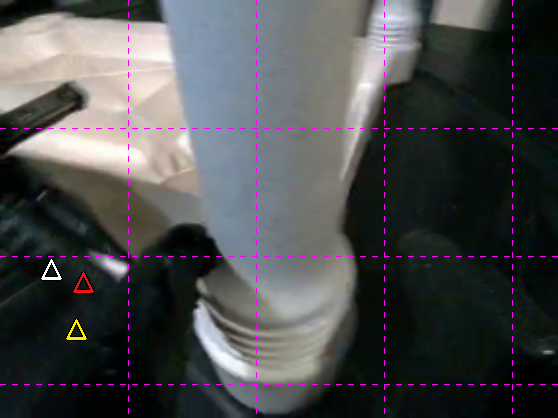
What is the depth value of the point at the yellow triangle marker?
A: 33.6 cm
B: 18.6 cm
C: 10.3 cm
B
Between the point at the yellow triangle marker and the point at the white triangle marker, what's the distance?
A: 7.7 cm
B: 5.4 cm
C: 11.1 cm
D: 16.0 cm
B
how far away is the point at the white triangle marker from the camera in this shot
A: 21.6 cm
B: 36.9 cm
A
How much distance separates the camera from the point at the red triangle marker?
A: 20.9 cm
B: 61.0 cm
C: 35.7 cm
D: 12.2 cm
A
